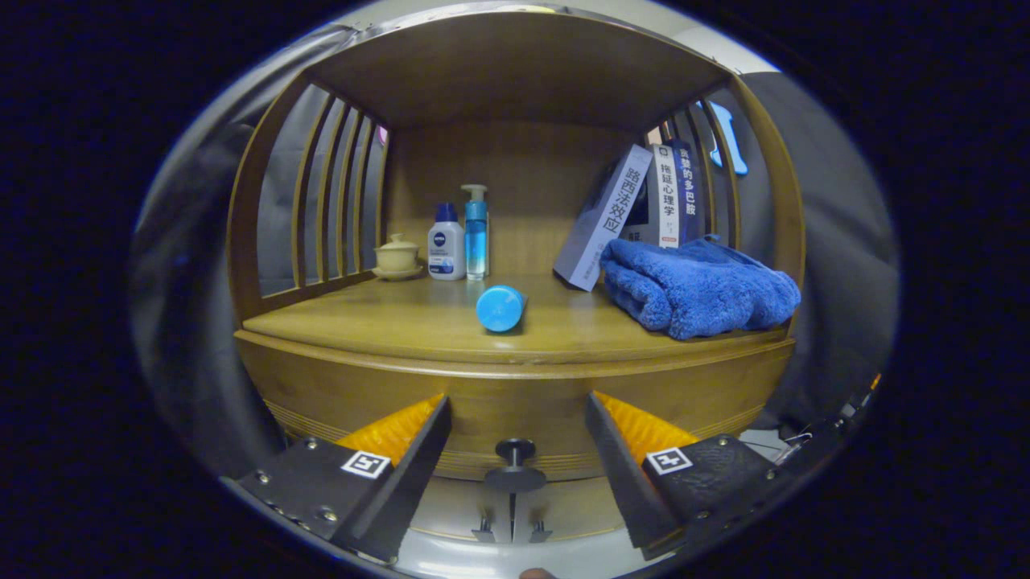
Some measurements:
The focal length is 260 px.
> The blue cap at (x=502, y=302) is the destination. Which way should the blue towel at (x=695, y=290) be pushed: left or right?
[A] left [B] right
[A] left
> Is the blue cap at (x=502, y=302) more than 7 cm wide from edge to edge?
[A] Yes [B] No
[B] No
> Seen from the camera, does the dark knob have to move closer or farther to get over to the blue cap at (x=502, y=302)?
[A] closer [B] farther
[B] farther
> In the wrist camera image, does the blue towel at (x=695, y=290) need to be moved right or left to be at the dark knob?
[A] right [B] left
[B] left
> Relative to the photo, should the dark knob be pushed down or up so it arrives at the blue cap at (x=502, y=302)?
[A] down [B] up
[B] up
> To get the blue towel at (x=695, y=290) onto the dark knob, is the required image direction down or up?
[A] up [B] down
[B] down
